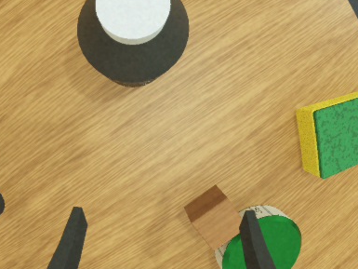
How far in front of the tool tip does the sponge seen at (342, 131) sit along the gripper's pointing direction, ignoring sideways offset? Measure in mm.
Around 102 millimeters.
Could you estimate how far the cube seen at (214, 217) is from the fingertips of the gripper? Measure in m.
Around 0.102 meters.
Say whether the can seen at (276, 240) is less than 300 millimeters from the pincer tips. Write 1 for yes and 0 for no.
1
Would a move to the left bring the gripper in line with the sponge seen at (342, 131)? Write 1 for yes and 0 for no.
0
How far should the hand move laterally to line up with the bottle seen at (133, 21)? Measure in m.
Left: 0.012 meters.
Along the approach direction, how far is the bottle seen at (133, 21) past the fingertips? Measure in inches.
Around 1.2 inches.
